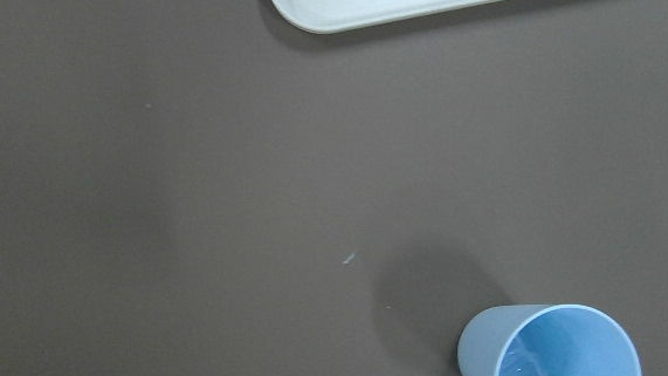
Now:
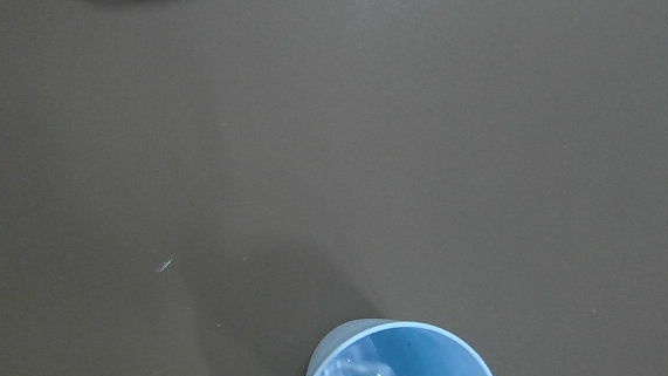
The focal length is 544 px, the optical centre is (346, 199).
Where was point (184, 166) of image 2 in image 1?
[364, 180]
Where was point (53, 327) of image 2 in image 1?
[265, 303]
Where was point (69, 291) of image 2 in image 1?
[277, 275]
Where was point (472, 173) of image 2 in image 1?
[584, 193]
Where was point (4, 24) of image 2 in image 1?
[229, 64]
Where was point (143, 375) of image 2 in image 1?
[332, 343]
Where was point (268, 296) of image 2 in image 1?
[427, 285]
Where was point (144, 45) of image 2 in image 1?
[335, 84]
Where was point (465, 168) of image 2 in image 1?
[579, 188]
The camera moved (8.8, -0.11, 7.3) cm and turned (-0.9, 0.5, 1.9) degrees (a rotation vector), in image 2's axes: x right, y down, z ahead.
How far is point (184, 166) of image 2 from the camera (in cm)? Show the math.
Match in image 1: (364, 180)
Lens distortion: small
Without the rotation = (364, 180) rotated by (0.9, -0.5, -1.9) degrees = (358, 171)
Disparity in x = 358 − 184 = 174 px
Pixels from centre = 358 − 346 = 12 px
Depth = (focal length × move right − pixels from centre × move ahead) / disparity = (544 × 8.8 − 12 × 7.3) / 174 = (4787.2 − 87.6) / 174 = 4699.6 / 174 = 27.0 cm
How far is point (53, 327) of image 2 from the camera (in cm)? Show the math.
Match in image 1: (265, 303)
Lens distortion: small
Without the rotation = (265, 303) rotated by (0.9, -0.5, -1.9) degrees = (264, 297)
Disparity in x = 264 − 53 = 211 px
Pixels from centre = 264 − 346 = -82 px
Depth = (focal length × move right − pixels from centre × move ahead) / disparity = (544 × 8.8 − (-82) × 7.3) / 211 = (4787.2 − (-598.6)) / 211 = 5385.8 / 211 = 25.5 cm
